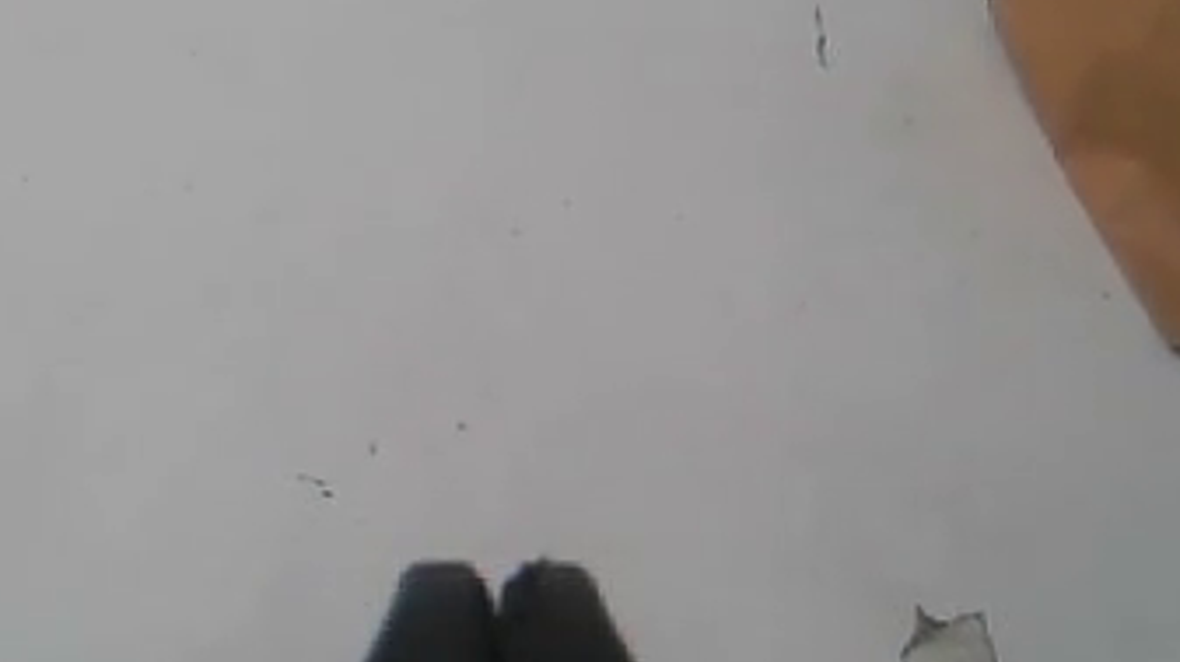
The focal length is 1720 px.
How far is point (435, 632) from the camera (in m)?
0.103
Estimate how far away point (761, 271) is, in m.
0.442
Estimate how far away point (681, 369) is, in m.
0.415
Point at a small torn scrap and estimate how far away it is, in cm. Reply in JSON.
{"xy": [947, 649], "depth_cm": 36.5}
